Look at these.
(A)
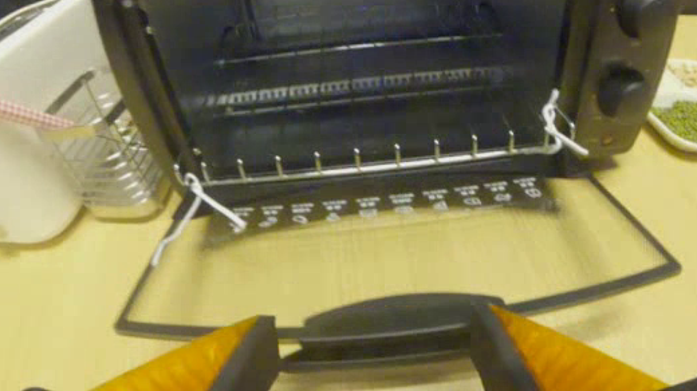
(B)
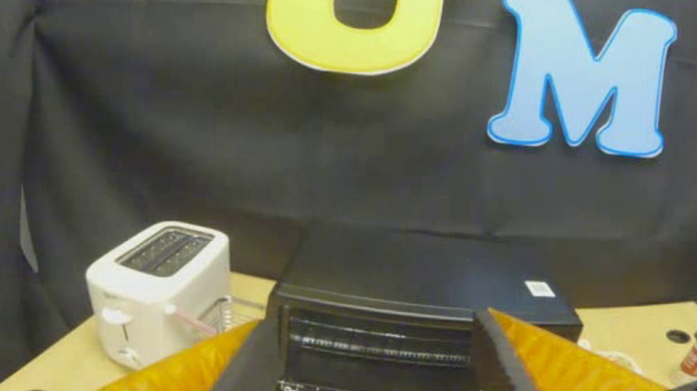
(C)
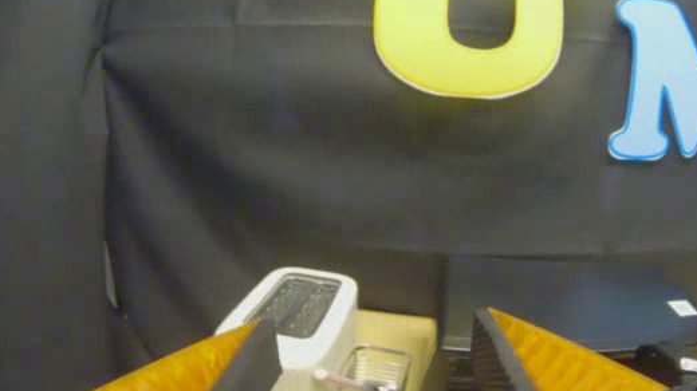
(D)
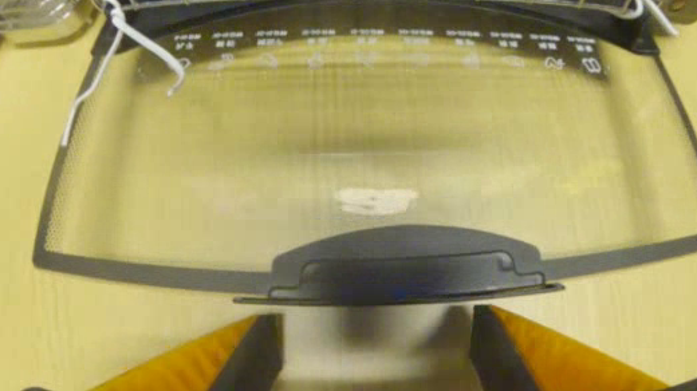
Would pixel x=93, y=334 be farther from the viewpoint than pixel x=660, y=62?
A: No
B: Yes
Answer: A: No
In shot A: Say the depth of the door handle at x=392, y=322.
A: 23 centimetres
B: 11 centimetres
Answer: A: 23 centimetres
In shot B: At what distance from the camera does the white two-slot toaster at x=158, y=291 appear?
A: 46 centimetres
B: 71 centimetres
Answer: A: 46 centimetres
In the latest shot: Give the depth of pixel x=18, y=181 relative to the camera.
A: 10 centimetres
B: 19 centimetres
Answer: B: 19 centimetres
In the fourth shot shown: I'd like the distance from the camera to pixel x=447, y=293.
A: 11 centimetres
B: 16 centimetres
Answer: B: 16 centimetres
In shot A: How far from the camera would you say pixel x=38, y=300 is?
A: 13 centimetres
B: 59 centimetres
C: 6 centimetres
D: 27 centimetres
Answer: D: 27 centimetres
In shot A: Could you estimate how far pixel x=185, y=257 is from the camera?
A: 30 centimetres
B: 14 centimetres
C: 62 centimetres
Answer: A: 30 centimetres
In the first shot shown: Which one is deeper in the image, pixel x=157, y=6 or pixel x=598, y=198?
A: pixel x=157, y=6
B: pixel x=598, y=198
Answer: B: pixel x=598, y=198
